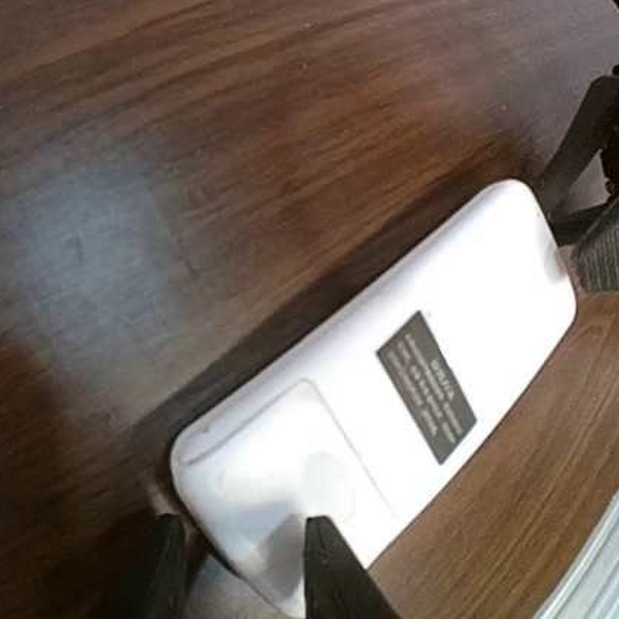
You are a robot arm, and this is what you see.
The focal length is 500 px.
Input: The black label @ (413, 362) left of the gripper?
Options: Yes | No
Output: No
Input: tell me up or down in the wrist image to point at the black label @ (413, 362)
Options: down | up
Output: up
Input: How far must the jaws travel forward to reach the level of the black label @ (413, 362)?
Options: 3.0 centimeters | 1.5 centimeters | 5.8 centimeters
Output: 3.0 centimeters
